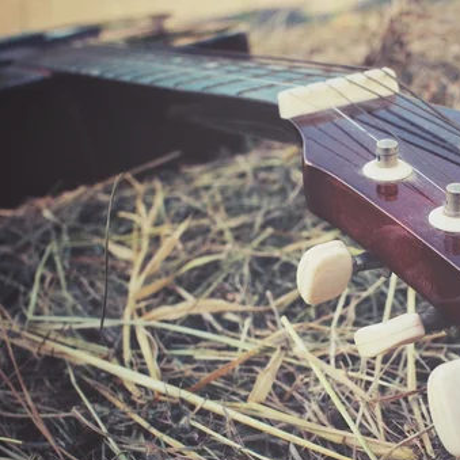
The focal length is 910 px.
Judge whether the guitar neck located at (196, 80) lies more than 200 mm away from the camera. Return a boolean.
True
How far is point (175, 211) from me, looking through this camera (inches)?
Somewhere near 16.5 in.
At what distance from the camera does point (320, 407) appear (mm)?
Roughly 299 mm.
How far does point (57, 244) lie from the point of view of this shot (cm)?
Estimated at 40.2 cm.
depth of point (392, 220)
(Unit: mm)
About 247 mm from the camera.
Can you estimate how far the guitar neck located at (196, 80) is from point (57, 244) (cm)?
I get 10.1 cm.
